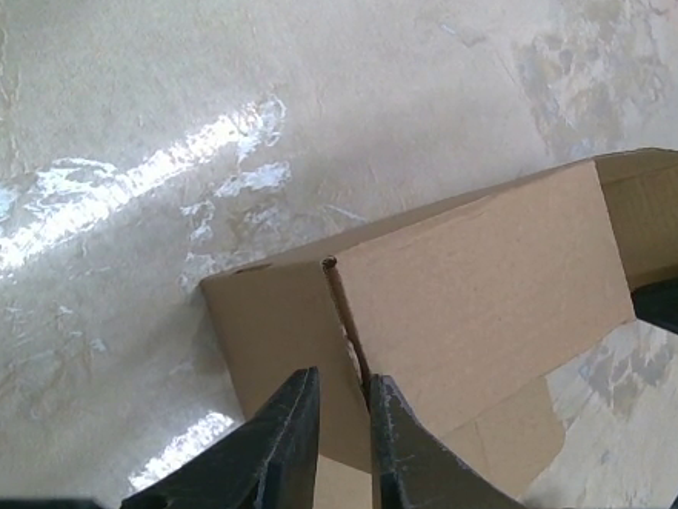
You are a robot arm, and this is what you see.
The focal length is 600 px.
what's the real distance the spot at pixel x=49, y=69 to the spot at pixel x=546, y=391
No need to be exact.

My estimate is 0.27 metres.

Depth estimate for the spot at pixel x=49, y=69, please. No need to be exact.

0.21 metres.

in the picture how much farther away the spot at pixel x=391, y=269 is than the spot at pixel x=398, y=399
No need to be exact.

Looks like 0.03 metres.

